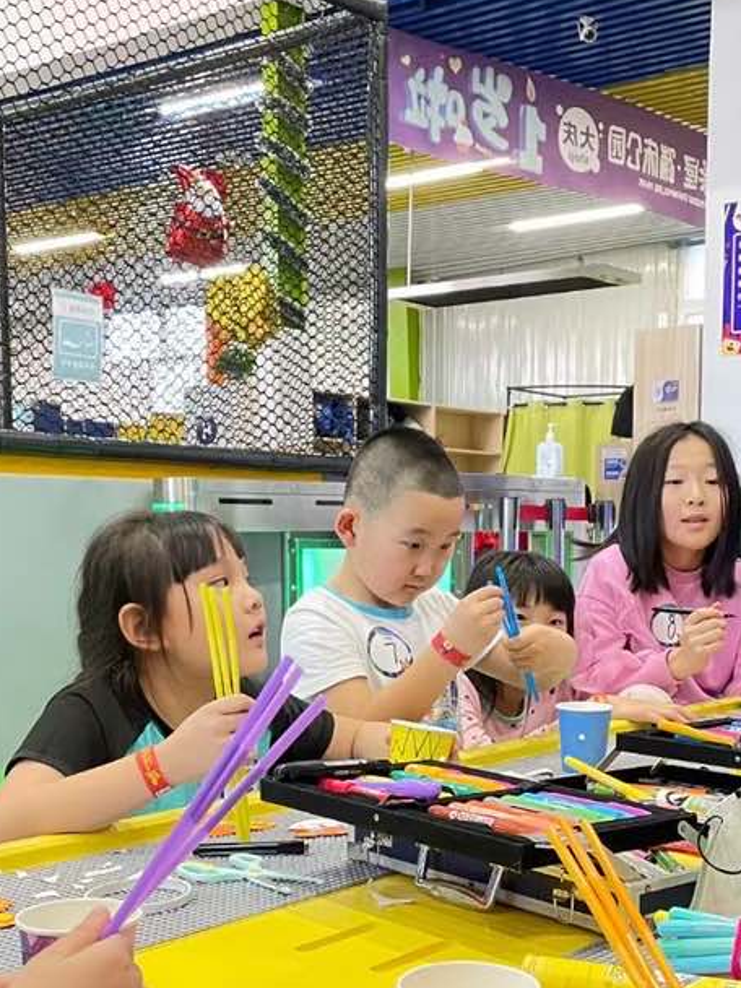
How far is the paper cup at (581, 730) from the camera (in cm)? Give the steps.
Endpoints: (591, 700), (591, 766)
Physical span ≈ 8.1 cm
Apparent span = 766 − 700 = 66 px
Focal length ≈ 1310 px
Distance = focal length × physical span ÷ apparent span = 1310 × 8.1 ÷ 66 = 160.8 cm
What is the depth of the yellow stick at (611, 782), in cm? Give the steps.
Endpoints: (564, 760), (649, 803)
Physical span ≈ 9.2 cm
Apparent span = √((649 − 564)² + (803 − 760)²) = 95 px
Distance = focal length × physical span ÷ apparent span = 1310 × 9.2 ÷ 95 = 126.9 cm
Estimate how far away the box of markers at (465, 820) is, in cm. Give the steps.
Endpoints: (266, 799), (680, 837)
Physical span ≈ 35.8 cm
Apparent span = √((680 − 266)² + (837 − 799)²) = 416 px
Distance = focal length × physical span ÷ apparent span = 1310 × 35.8 ÷ 416 = 112.7 cm
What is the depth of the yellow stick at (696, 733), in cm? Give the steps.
Endpoints: (656, 722), (736, 743)
Physical span ≈ 10.0 cm
Apparent span = √((736 − 656)² + (743 − 722)²) = 83 px
Distance = focal length × physical span ÷ apparent span = 1310 × 10.0 ÷ 83 = 157.8 cm
